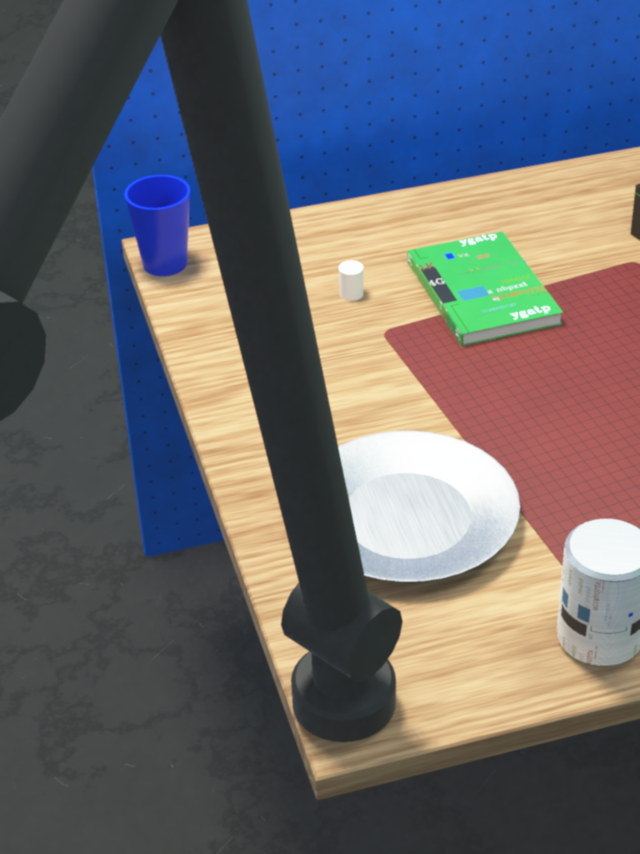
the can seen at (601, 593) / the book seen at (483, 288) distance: 0.55 m
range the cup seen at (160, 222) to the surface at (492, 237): 0.38 m
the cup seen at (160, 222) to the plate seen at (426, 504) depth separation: 0.26 m
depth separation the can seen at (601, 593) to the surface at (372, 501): 0.22 m
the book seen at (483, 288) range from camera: 1.81 m
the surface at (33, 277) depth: 0.80 m
